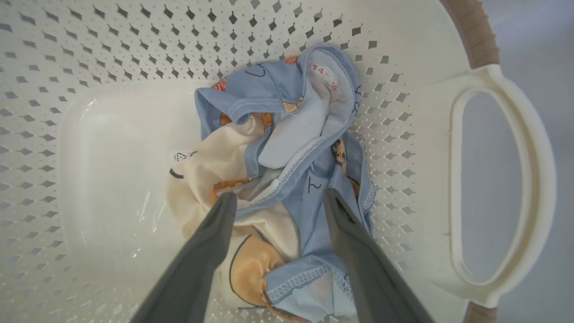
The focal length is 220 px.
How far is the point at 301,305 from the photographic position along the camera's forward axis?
4.92 inches

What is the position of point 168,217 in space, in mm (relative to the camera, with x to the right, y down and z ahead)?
(-109, 58, 206)

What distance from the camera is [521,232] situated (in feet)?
0.275

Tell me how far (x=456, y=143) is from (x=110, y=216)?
0.873ft

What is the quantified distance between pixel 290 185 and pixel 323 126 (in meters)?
0.042

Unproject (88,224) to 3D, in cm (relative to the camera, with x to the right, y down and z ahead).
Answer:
(-17.6, 6.2, 19.2)

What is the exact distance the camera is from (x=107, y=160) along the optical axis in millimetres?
194

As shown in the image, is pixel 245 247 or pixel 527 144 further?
pixel 245 247

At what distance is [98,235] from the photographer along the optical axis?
19.4 cm

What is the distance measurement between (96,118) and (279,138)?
176 millimetres

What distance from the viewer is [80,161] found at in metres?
0.189

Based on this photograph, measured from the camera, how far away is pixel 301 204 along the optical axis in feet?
0.425

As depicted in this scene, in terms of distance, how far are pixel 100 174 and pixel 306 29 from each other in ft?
0.690

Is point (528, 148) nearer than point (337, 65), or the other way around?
point (528, 148)

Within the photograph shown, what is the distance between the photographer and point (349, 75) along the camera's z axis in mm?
138

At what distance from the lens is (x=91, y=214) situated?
192 millimetres

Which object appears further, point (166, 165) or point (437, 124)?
point (166, 165)
